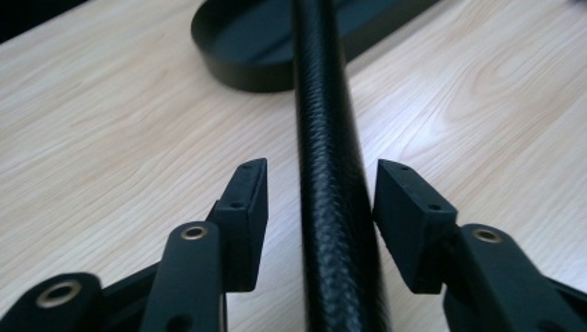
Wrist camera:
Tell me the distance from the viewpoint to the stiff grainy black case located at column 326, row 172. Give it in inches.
The stiff grainy black case located at column 326, row 172 sits about 3.9 inches away.
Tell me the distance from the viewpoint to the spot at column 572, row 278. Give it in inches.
The spot at column 572, row 278 sits about 5.6 inches away.
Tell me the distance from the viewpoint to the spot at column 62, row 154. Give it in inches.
The spot at column 62, row 154 sits about 9.7 inches away.
